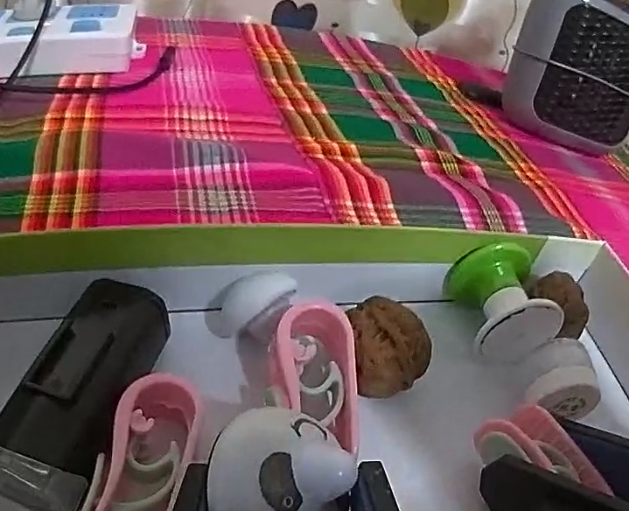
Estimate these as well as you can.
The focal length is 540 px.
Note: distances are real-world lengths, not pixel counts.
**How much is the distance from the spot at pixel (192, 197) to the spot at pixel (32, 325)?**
~3.5 inches

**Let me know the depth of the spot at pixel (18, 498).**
~4.1 inches

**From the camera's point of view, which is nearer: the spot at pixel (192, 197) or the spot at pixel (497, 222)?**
the spot at pixel (192, 197)

